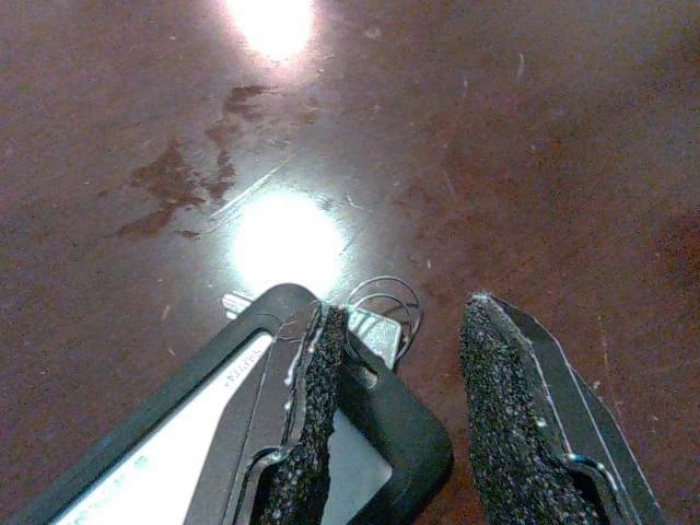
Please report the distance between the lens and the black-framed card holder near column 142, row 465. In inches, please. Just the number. 4.1
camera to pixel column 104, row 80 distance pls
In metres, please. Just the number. 0.192
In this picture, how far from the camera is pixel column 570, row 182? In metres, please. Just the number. 0.161
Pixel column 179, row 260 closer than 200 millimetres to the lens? Yes.
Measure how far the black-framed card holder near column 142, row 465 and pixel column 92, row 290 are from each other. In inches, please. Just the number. 2.5
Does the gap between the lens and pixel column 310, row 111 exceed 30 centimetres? No.
